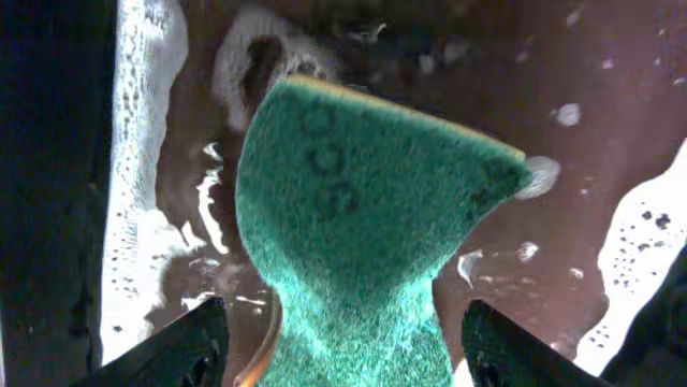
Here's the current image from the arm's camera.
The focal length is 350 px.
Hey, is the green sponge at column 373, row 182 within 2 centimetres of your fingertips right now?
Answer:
Nope
